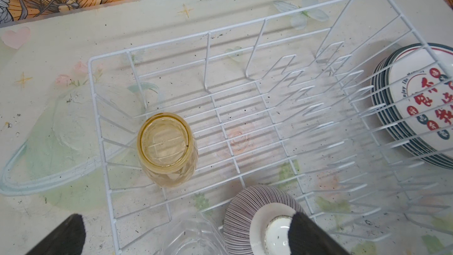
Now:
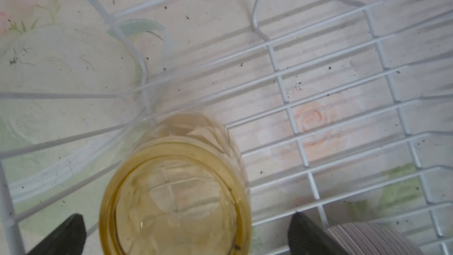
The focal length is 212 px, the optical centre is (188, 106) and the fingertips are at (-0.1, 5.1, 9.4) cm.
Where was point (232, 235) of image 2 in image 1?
[185, 143]
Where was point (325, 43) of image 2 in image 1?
[242, 98]
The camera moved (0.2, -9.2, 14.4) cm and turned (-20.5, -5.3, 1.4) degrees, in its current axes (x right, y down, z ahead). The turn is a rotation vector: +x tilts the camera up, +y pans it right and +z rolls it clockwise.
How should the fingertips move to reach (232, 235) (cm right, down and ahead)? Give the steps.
Match in image 1: (185, 143)
Lens distortion: small
Without the rotation = (185, 143) rotated by (20.5, 5.3, -1.4) degrees = (205, 66)
Shift in y = 66 - 235 = -169 px
Pixels from centre = 66 - 106 = -40 px
Depth = (focal length × move down - pixels from centre × move ahead) / shift = (212 × (-9.2) - (-40) × 14.4) / (-169) = (-1950.4 - (-576)) / (-169) = -1374.4 / (-169) = 8.1 cm
Right of the camera ≈ 1.7 cm
Down from the camera ≈ 4.6 cm
From the fingertips = (right, down, depth) - fingertips = (1.7, 4.6, 8.1) - (-0.1, 5.1, 9.4) = (1.8, -0.5, -1.3) cm
If I closed now, would that point be between the fingertips? yes
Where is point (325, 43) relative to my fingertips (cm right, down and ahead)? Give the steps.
Match in image 1: (242, 98)
Lens distortion: small
Without the rotation = (242, 98) rotated by (20.5, 5.3, -1.4) degrees = (268, 14)
Shift in x = 268 - 325 = -57 px
Pixels from centre = 268 - 188 = 80 px
Depth = (focal length × move right - pixels from centre × move ahead) / shift = (212 × 0.2 - 80 × 14.4) / (-57) = (42.4 - 1152) / (-57) = -1109.6 / (-57) = 19.5 cm
Right of the camera ≈ 12.7 cm
Down from the camera ≈ -5.5 cm
From the fingertips = (right, down, depth) - fingertips = (12.7, -5.5, 19.5) - (-0.1, 5.1, 9.4) = (12.8, -10.6, 10.1) cm
If I closed now, would that point be between the fingertips? no
